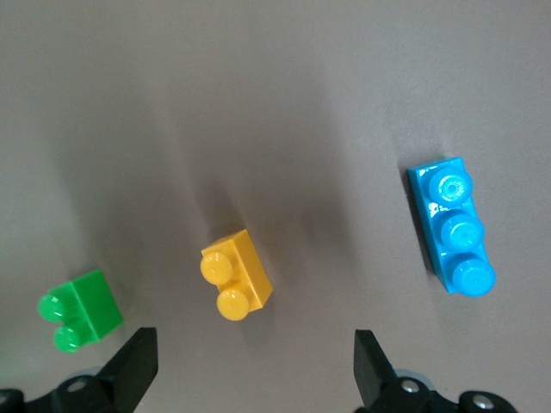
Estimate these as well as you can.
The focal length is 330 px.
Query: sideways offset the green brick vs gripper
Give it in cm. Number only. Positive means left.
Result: 18.0
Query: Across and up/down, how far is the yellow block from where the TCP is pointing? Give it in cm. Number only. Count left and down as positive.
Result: 2.3, 0.0
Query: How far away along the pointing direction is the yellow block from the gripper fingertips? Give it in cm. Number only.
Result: 10.5
